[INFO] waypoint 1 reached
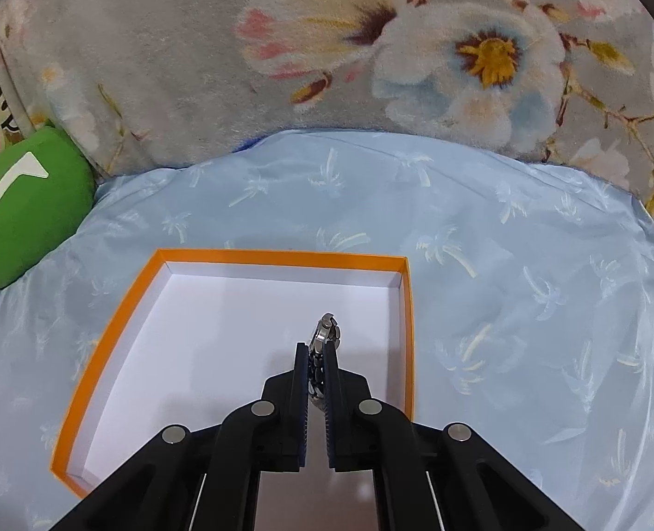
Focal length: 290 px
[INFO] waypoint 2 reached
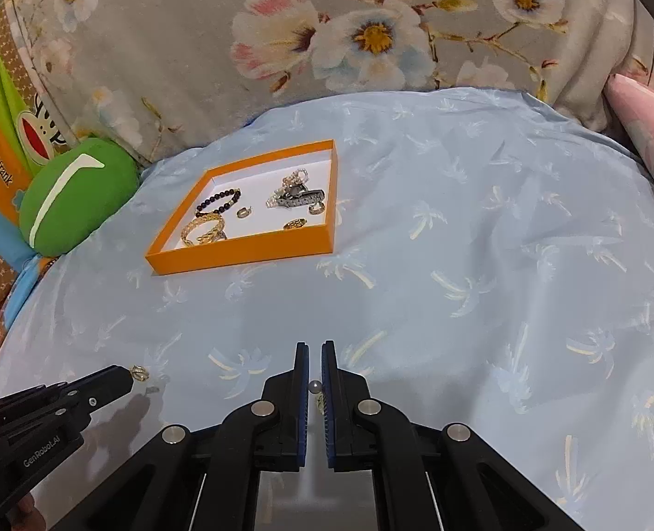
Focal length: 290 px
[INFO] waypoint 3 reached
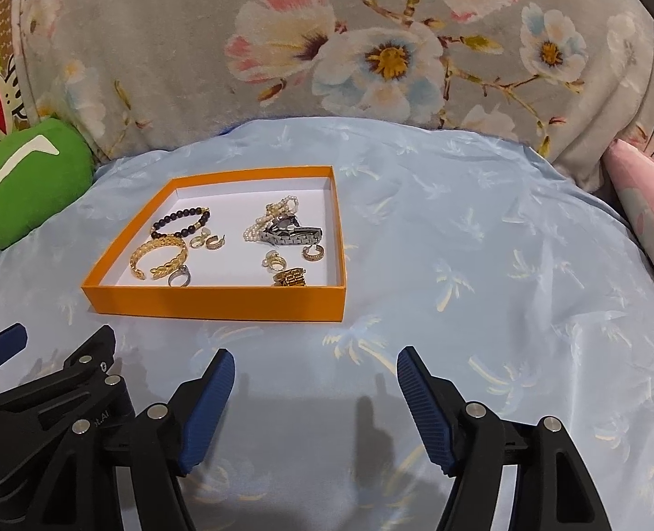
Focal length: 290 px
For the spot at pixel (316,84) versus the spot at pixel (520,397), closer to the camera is the spot at pixel (520,397).
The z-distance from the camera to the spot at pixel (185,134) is 458 mm.
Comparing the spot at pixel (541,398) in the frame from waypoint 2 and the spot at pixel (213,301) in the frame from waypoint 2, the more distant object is the spot at pixel (213,301) in the frame from waypoint 2.
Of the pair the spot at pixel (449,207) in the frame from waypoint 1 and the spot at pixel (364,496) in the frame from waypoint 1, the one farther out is the spot at pixel (449,207) in the frame from waypoint 1.
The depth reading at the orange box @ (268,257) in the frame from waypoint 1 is 210 mm.
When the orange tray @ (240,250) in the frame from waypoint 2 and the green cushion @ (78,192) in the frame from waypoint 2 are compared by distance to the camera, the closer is the orange tray.
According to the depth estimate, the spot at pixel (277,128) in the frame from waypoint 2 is 481 mm from the camera.
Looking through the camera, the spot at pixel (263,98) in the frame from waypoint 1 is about 295 mm away.
